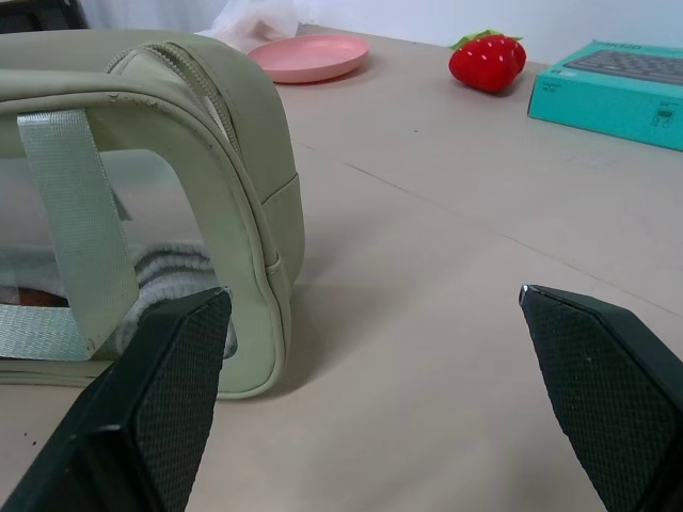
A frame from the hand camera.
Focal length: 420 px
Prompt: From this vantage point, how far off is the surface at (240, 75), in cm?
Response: Estimated at 16.6 cm.

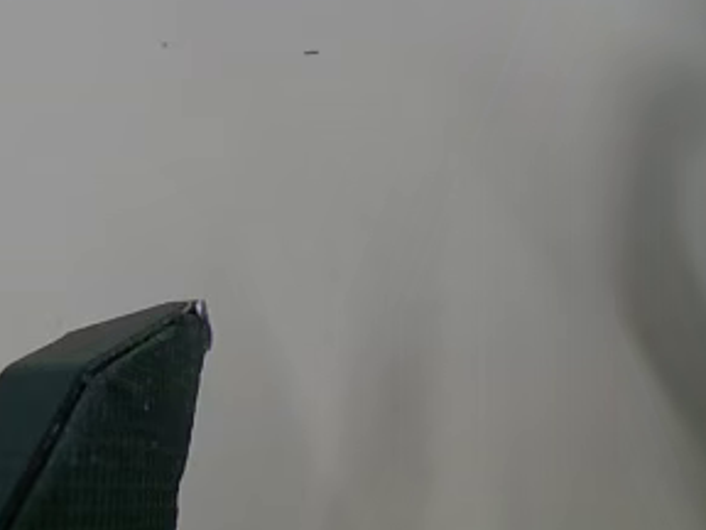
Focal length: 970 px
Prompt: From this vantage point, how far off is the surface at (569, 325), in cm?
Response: Estimated at 21.7 cm.

